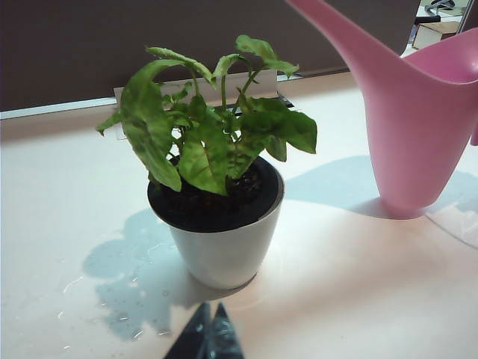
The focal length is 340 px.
To line up with the watering can @ x=420, y=96, the gripper must shift right.
The potted plant @ x=213, y=186 lies ahead of the gripper tips, along the gripper axis, by 13.3 cm.
The gripper's remaining advance to be level with the watering can @ x=420, y=96 is 29.5 cm.
